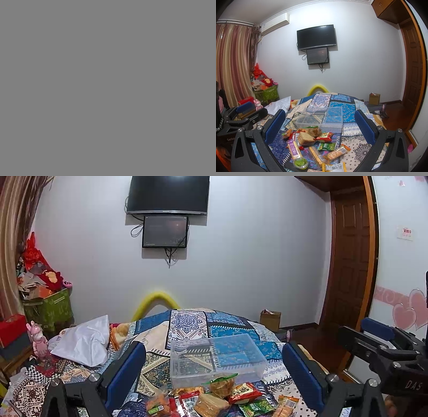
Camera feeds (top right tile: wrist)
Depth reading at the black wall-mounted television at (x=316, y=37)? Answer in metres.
about 1.29 metres
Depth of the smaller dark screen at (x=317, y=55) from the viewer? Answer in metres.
about 1.39 metres
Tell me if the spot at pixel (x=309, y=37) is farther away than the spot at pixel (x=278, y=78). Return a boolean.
false
